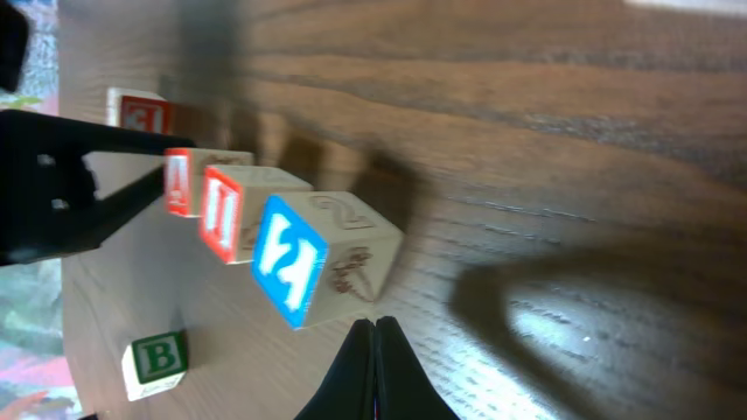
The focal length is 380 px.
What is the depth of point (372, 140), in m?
0.12
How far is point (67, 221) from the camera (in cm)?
17.2
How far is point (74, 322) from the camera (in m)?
0.64
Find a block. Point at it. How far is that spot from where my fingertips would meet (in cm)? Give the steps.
Where the fingertips would meet: at (369, 347), depth ≈ 9.5 cm
Block: at (328, 240), depth ≈ 9.5 cm
Forward = object depth - fingertip depth = 9.5 - 9.5 = 0.0 cm
Right of the fingertips ≈ -1.0 cm
Down from the fingertips ≈ -2.7 cm
Total distance = √(forward² + right² + down²) = √(0.0² + (-1.0)² + (-2.7)²) = 2.9 cm
